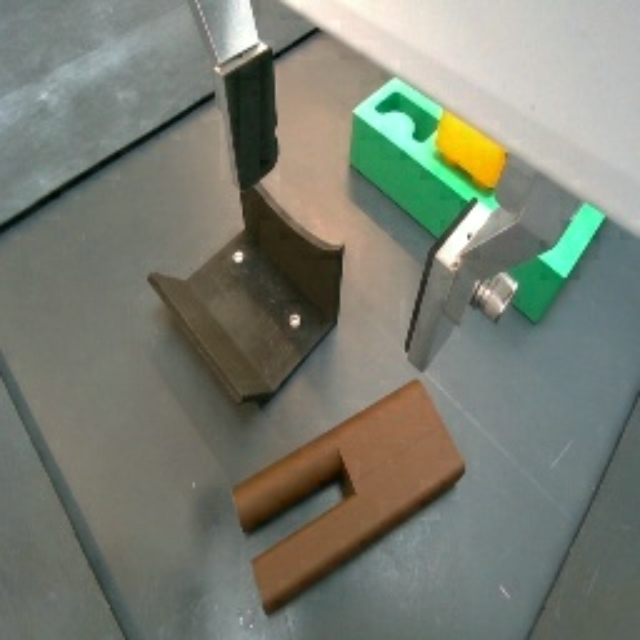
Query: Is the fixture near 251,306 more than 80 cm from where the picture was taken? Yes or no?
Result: No.
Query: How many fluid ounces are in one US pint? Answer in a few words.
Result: 16 US fluid ounces
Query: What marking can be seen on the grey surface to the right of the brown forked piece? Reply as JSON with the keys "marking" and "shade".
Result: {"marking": "thin scratches", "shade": "light"}
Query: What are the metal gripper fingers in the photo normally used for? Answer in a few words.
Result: Grasping and holding objects
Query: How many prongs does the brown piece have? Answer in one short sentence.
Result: The brown piece has two prongs.
